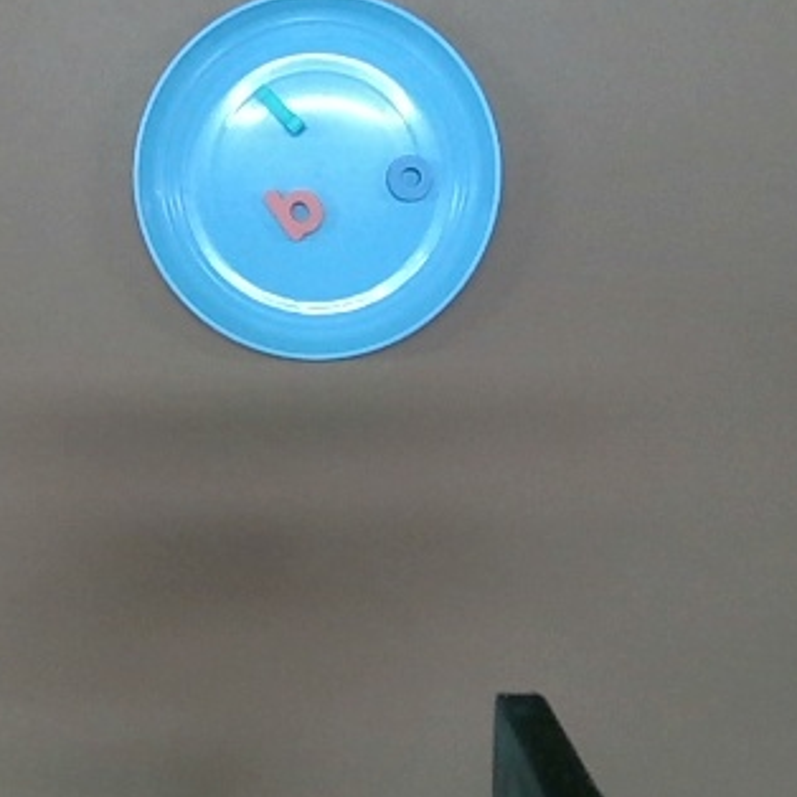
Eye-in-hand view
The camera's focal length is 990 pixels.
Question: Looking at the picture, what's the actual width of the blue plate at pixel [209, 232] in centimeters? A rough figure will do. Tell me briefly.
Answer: The real width of the blue plate at pixel [209, 232] is roughly 20 centimeters.

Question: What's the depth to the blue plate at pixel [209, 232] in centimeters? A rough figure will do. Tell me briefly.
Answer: Along the camera's viewing axis, the blue plate at pixel [209, 232] is 55 centimeters out.

